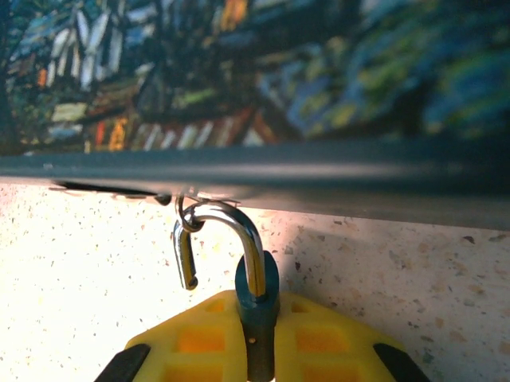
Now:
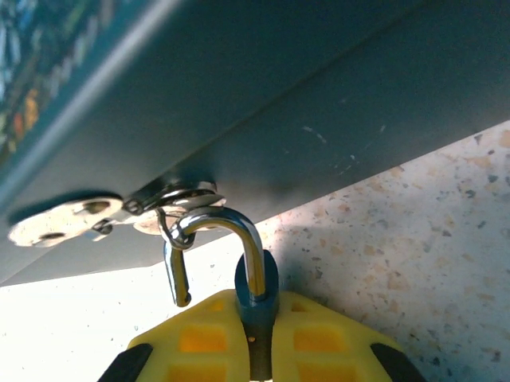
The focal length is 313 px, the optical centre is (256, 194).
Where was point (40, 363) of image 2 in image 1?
[28, 361]
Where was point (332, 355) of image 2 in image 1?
on the gripper
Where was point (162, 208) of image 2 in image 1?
moved
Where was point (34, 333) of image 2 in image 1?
[24, 327]
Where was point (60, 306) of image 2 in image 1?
[63, 306]
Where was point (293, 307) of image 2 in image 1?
on the gripper
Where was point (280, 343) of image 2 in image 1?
on the gripper
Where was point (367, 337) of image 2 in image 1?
on the gripper
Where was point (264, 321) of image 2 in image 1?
on the gripper
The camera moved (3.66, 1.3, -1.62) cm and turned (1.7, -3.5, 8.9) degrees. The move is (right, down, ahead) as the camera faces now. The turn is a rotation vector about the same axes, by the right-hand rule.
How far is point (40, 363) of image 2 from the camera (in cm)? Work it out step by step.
In image 1: (28, 361)
Lens distortion: small
With the camera's turn undone = (28, 361) rotated by (-1.7, 3.5, -8.9) degrees = (80, 398)
Shift in x = 80 - 40 = 40 px
Pixels from centre = 80 - 256 = -176 px
Depth = (focal length * move right - pixels from centre * move ahead) / shift = (313 * 3.66 - (-176) * (-1.62)) / 40 = (1145.58 - 285.12) / 40 = 860.46 / 40 = 21.5 cm
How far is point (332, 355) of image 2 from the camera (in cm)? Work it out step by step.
In image 1: it moves with the camera, so can't triangulate
Estimated depth ≈ 5.9 cm
